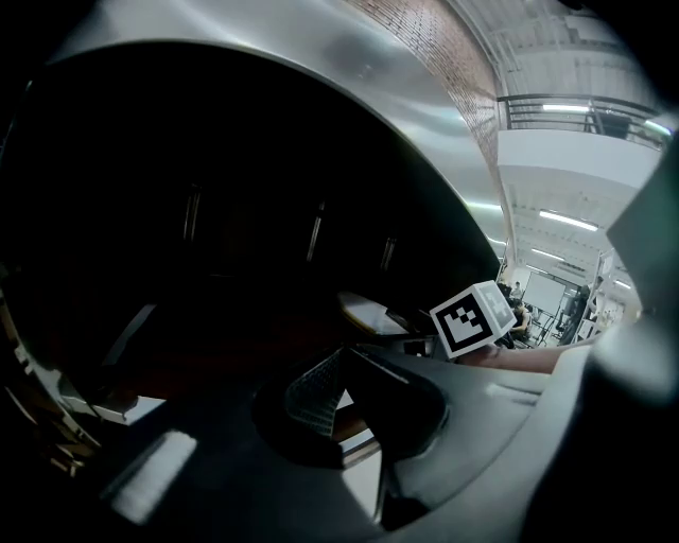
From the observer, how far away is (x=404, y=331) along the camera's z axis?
0.897 ft

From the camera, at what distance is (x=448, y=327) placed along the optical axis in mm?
161

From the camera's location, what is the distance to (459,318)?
15.2cm

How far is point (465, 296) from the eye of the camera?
153mm
